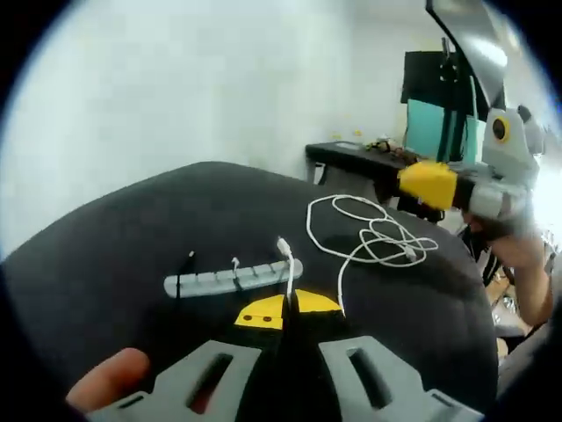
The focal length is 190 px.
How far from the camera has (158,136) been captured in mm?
338

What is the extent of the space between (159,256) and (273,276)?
12.5 cm

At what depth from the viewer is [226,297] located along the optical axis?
13.7 centimetres

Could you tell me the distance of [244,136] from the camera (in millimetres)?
604

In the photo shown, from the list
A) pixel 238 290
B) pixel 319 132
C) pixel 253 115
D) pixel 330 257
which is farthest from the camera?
pixel 319 132

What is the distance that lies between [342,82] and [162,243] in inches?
62.28

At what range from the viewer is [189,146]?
0.430m

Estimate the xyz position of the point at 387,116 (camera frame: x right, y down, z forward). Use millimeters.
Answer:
(1036, -971, 1511)

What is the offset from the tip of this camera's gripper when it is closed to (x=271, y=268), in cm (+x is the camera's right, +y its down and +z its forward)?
(-1.0, 0.1, 3.9)

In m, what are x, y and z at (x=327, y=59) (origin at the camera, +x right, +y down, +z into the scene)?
(0.259, -0.960, 0.860)

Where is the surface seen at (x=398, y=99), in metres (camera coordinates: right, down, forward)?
(1.144, -1.142, 1.387)

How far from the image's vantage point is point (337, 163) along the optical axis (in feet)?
3.657

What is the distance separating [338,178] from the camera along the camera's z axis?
124.8 centimetres

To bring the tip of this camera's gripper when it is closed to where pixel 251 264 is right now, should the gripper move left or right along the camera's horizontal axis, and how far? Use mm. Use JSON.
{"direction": "left", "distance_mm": 32}

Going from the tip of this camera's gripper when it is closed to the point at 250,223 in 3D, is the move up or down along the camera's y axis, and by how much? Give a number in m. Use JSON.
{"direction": "up", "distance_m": 0.035}

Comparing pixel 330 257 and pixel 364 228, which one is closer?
pixel 330 257

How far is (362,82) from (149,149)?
1.955 m

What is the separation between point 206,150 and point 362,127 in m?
1.664

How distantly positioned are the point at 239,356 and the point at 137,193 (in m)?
0.372

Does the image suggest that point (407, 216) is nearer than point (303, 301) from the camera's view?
No

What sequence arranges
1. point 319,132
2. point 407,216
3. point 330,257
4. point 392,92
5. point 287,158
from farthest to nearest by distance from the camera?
point 392,92, point 319,132, point 287,158, point 407,216, point 330,257

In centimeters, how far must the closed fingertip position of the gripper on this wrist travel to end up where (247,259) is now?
6.9

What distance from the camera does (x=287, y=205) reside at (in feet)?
1.000

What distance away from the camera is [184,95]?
1.140ft

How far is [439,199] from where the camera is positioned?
0.108m

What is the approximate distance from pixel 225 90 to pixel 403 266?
1.958ft

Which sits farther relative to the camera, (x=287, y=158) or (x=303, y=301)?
(x=287, y=158)
